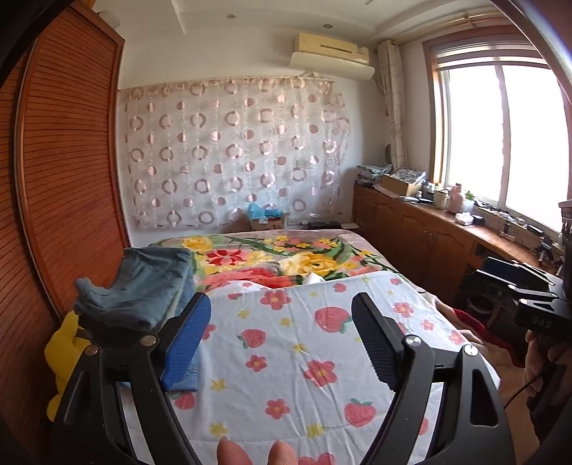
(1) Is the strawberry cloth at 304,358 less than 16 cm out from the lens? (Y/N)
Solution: N
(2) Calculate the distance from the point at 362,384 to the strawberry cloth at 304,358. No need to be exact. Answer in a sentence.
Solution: It's about 11 cm.
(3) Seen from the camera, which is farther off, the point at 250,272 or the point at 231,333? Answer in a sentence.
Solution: It's the point at 250,272.
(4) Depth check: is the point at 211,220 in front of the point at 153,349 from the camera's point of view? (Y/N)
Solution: N
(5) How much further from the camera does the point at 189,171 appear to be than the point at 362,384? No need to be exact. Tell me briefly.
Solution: About 155 cm further away.
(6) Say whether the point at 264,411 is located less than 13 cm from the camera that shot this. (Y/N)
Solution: N
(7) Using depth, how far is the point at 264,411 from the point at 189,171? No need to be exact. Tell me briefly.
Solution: Close to 198 cm.
